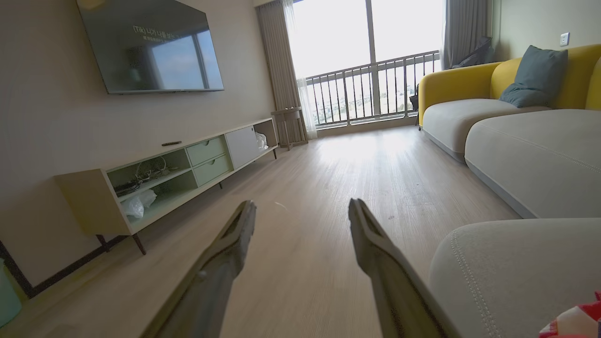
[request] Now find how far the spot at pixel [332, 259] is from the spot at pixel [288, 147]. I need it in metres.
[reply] The real-world distance between the spot at pixel [288, 147] and the spot at pixel [332, 259] is approximately 2.43 metres.
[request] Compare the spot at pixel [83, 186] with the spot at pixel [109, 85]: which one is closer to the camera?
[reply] Comparing the spot at pixel [83, 186] and the spot at pixel [109, 85], the smaller distance from the camera belongs to the spot at pixel [83, 186].
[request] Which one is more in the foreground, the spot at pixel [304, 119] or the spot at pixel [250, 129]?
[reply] Between the spot at pixel [304, 119] and the spot at pixel [250, 129], the lens is nearest to the spot at pixel [250, 129].
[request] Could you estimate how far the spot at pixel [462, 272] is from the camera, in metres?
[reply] The distance from the camera to the spot at pixel [462, 272] comes out to 0.37 metres.
